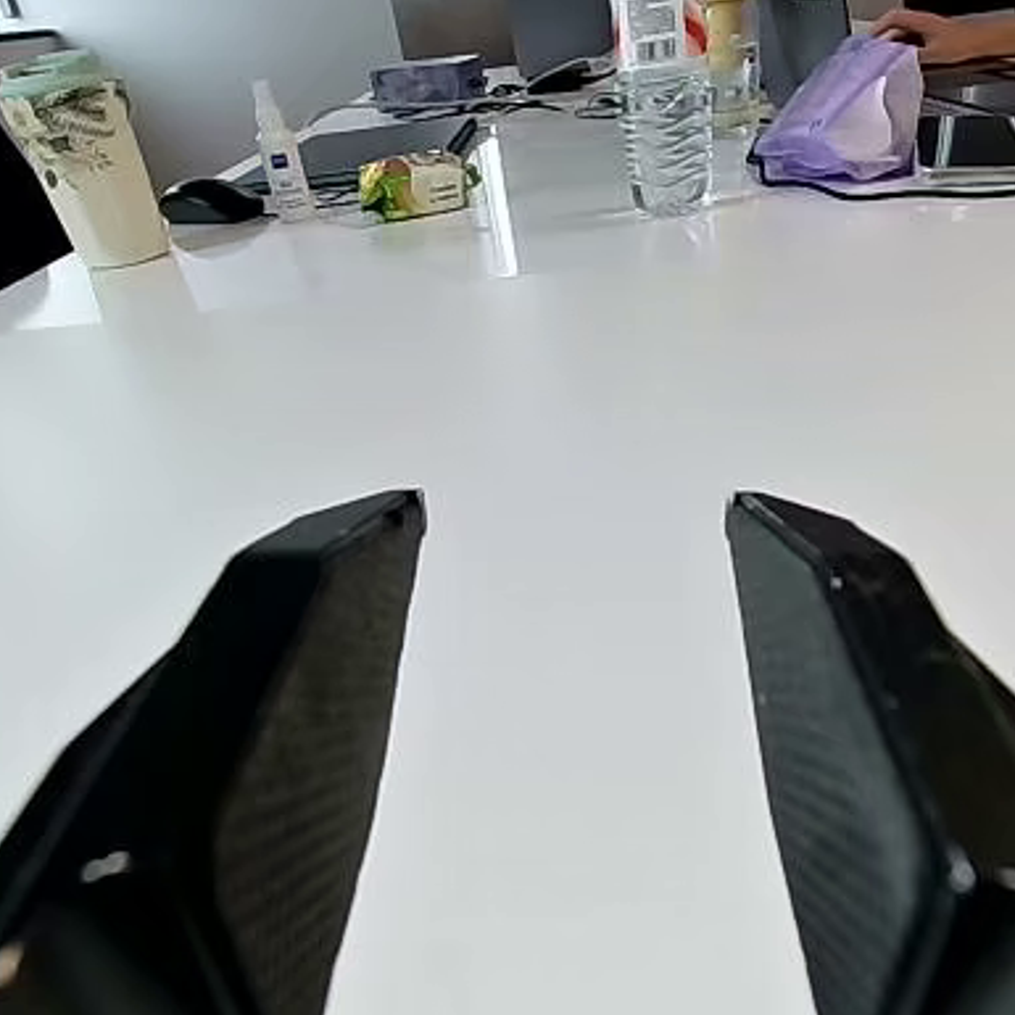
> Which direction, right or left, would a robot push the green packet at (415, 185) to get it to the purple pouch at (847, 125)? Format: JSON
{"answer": "right"}
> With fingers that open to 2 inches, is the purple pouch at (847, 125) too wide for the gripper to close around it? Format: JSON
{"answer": true}
